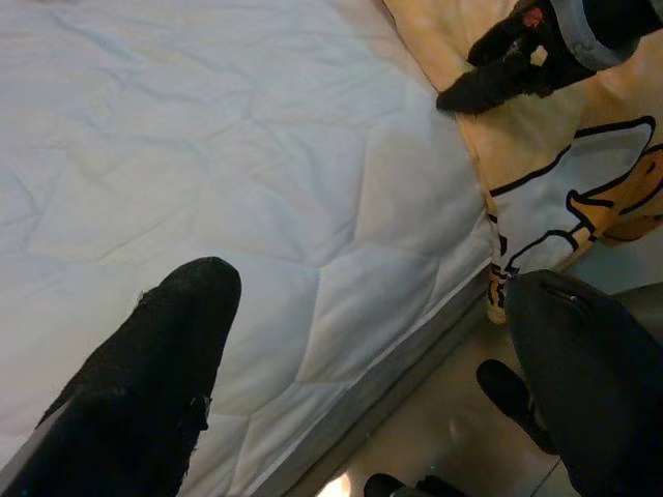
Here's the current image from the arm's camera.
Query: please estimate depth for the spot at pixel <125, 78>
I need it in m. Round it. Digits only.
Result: 0.36
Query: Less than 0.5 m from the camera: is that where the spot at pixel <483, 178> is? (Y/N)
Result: Y
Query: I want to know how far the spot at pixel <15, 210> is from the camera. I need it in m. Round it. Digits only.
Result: 0.31
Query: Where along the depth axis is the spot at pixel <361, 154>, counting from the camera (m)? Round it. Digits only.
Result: 0.31
